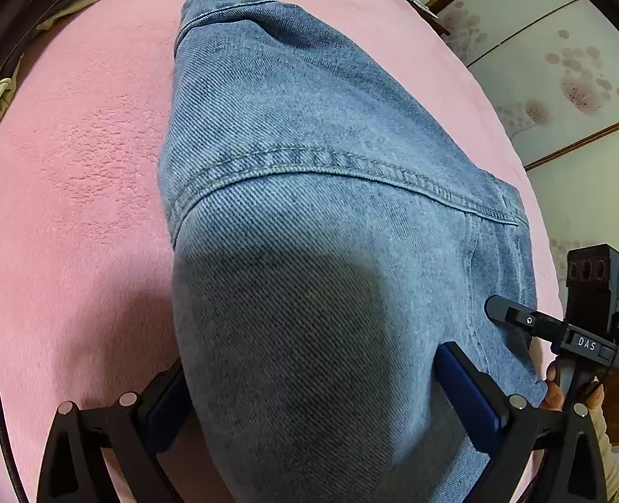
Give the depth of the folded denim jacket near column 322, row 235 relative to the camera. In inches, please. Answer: 2.8 inches
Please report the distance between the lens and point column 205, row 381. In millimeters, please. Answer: 66 millimeters
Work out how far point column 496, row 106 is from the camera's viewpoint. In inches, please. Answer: 36.9 inches
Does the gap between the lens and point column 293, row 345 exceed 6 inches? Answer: no
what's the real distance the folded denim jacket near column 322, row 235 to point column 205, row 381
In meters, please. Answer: 0.054 meters
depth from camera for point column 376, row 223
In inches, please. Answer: 3.4 inches
